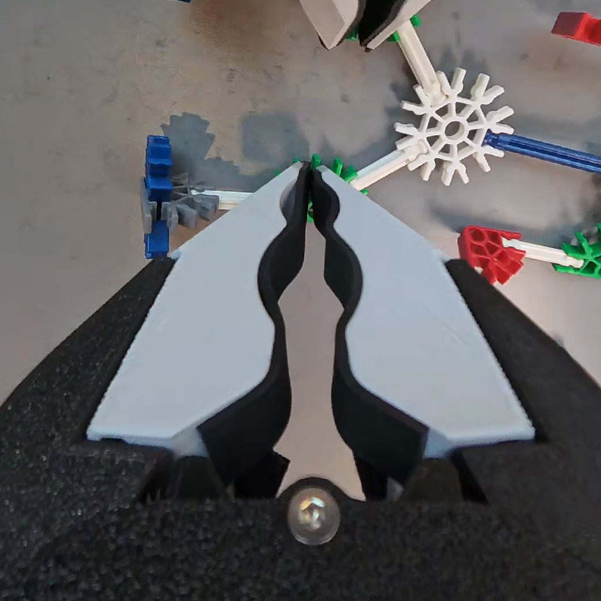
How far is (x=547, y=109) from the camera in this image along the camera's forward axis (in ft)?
0.476

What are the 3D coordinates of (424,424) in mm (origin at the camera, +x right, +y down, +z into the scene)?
(18, 16, 69)

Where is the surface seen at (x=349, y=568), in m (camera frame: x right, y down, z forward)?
(0.005, 0.026, 0.054)

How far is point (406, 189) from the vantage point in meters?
0.162

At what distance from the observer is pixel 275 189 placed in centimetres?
11.7

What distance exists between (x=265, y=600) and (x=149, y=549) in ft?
0.044

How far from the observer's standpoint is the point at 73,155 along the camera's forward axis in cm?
15.2

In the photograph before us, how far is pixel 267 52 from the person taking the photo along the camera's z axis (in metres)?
0.134

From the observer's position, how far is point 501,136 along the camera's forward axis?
14.3cm

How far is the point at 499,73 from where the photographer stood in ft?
0.452

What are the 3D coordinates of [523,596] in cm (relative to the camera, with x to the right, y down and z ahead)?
(2.2, 2.8, 5.1)

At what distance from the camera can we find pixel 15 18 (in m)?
0.127

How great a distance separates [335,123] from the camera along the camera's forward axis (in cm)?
14.7
